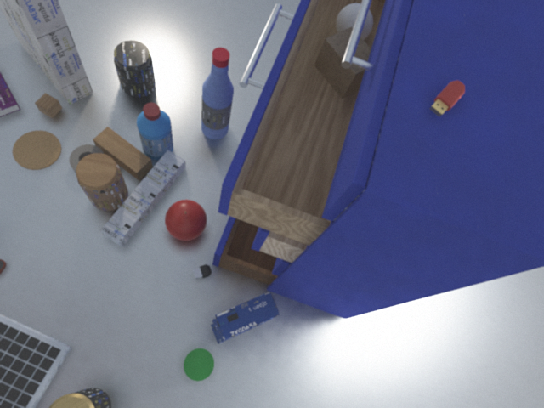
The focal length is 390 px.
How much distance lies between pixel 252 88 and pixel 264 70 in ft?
0.212

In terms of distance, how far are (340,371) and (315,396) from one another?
0.064 m

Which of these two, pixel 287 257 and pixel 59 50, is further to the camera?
pixel 59 50

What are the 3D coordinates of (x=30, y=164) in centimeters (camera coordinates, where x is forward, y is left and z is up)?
(76.7, 47.2, 7.7)

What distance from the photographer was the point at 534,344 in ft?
2.701

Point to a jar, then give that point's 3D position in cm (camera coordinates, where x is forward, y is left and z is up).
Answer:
[102,181], at (66.9, 28.9, 3.8)

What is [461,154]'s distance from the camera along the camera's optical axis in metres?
0.348

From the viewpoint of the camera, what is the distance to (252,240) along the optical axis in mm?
787

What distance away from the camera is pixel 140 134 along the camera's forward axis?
0.749m

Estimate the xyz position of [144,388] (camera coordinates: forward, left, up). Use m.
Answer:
(0.667, 0.216, -0.313)

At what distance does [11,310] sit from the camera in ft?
2.209

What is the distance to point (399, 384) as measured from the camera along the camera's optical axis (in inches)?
29.32

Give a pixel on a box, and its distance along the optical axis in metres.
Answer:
(144, 199), 0.751 metres

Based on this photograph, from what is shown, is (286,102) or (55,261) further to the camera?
(55,261)

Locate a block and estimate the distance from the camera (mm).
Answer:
(48, 105), 790 mm

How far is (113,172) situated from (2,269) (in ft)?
0.860

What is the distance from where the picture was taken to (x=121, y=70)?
31.19 inches

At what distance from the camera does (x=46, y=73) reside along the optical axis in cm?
82.6

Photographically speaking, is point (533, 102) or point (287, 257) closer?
point (533, 102)

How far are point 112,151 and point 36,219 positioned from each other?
187mm
